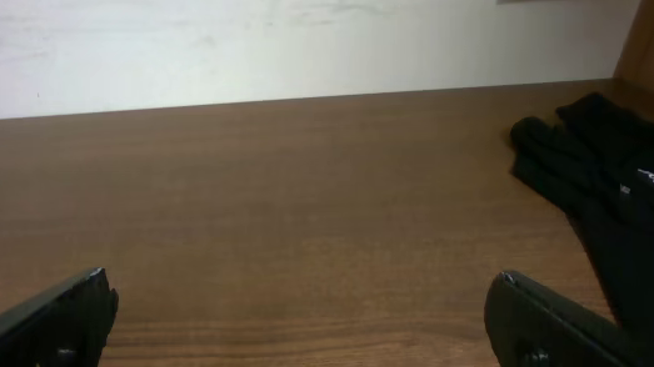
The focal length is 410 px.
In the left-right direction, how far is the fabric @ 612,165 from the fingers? right 0.316 metres
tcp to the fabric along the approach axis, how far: 0.291 metres
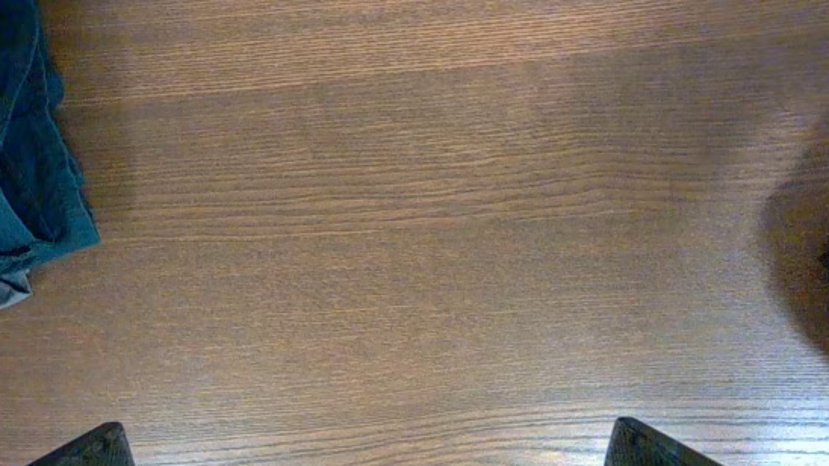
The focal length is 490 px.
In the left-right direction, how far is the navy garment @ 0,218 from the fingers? left 0.225 metres
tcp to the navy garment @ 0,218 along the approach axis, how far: 0.207 metres
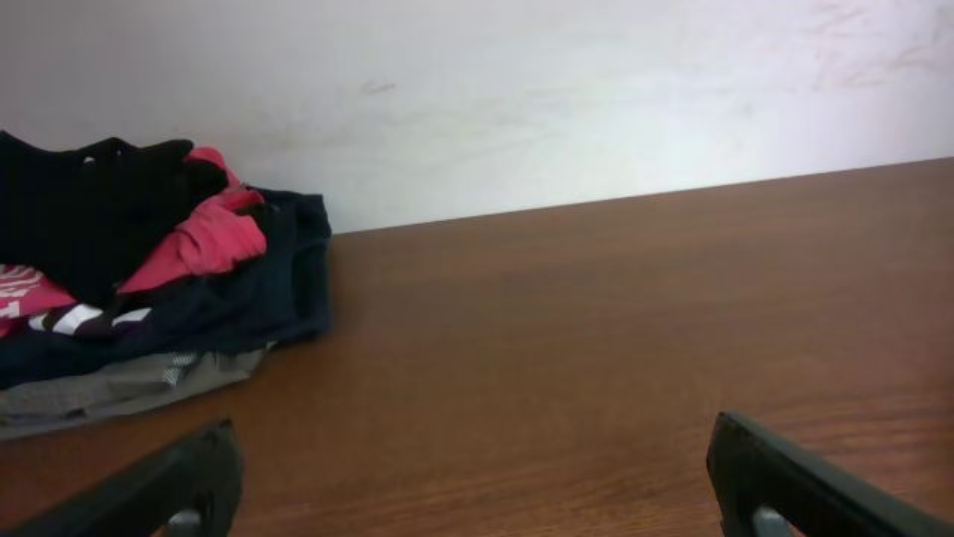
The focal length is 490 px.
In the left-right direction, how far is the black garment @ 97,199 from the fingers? left 0.290 metres
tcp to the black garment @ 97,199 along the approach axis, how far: 0.280 metres
